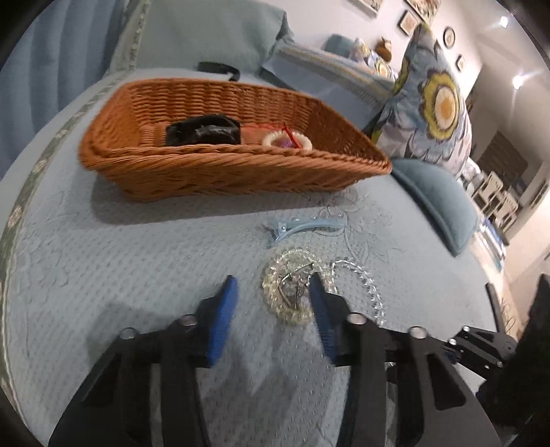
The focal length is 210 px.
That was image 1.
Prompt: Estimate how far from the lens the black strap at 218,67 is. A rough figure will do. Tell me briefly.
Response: The depth of the black strap at 218,67 is 69 cm.

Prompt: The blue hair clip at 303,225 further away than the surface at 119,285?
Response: yes

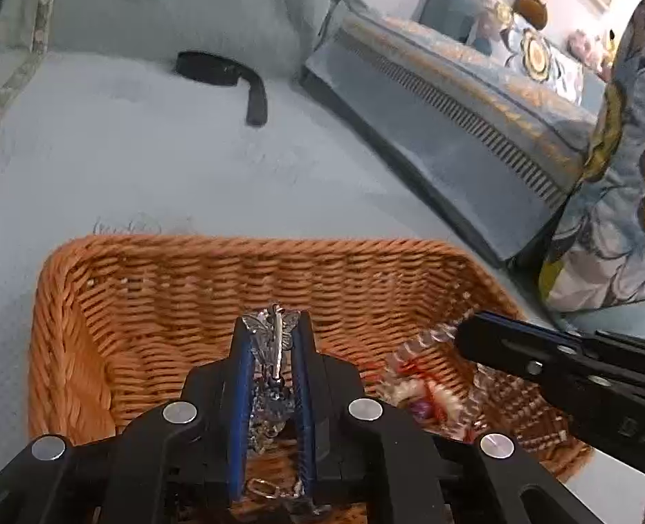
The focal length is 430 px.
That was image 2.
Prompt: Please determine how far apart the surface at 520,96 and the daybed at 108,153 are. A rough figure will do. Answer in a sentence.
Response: A straight line from the surface at 520,96 to the daybed at 108,153 would be 58 cm long.

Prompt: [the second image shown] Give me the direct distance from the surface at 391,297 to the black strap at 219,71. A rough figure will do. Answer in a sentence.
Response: In the real scene, the surface at 391,297 and the black strap at 219,71 are separated by 67 cm, point to point.

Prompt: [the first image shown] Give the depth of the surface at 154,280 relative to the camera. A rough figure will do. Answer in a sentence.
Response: From the look of it, the surface at 154,280 is 11 cm from the camera.

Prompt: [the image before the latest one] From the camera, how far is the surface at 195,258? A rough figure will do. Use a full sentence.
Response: The camera's distance to the surface at 195,258 comes out to 13 cm.

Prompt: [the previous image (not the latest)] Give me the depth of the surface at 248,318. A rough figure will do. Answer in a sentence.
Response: Looking through the camera, the surface at 248,318 is about 12 cm away.

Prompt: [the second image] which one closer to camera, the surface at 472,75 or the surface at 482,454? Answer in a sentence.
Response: Between the surface at 472,75 and the surface at 482,454, the lens is nearest to the surface at 482,454.

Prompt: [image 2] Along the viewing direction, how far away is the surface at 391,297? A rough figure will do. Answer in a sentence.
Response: The camera sees the surface at 391,297 at a depth of 31 cm.

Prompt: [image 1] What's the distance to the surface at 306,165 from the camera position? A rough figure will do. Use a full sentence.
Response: The camera's distance to the surface at 306,165 comes out to 14 cm.

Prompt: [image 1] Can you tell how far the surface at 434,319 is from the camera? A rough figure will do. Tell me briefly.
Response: The surface at 434,319 is at a depth of 16 cm.

